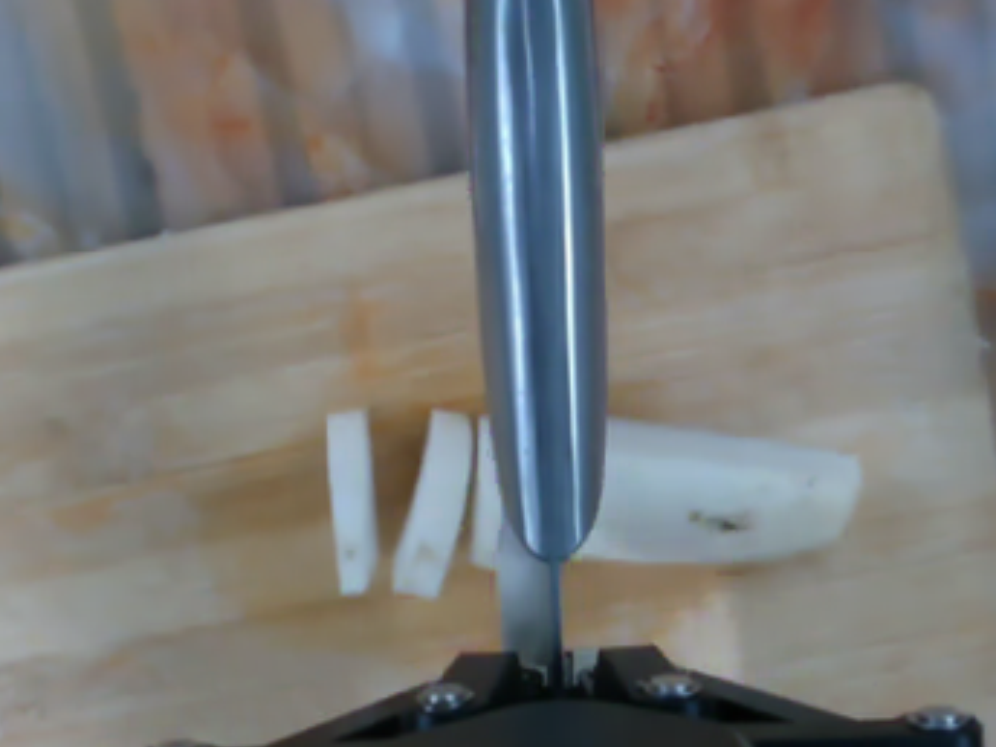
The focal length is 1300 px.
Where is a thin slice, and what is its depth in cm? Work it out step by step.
Position in the image: (432, 525)
Opposite edges: (414, 596), (461, 414)
Size in the image = √((461 - 414)² + (596 - 414)²) = 188 px
True size ≈ 4.7 cm
Distance = focal length · true size / size in the image = 1300 · 4.7 / 188 = 32.5 cm
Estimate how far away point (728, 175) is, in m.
0.326
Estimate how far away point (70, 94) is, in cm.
33.9
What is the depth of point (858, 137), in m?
0.325
